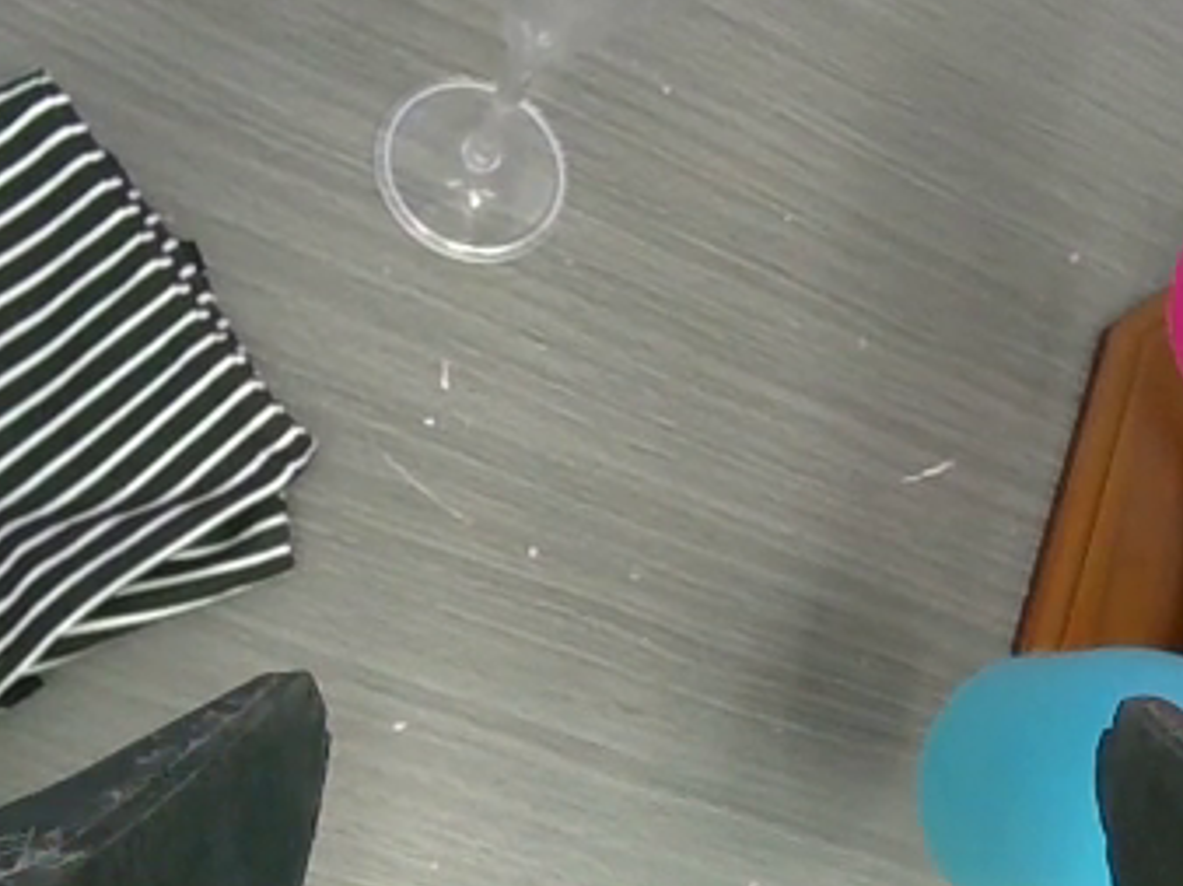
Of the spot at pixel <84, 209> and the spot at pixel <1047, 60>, the spot at pixel <1047, 60> is lower.
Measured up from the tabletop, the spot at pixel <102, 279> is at two centimetres.
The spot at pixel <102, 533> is two centimetres above the tabletop.
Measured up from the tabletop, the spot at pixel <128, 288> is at two centimetres.
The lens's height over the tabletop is forty-five centimetres.
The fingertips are thirty-one centimetres off the tabletop.
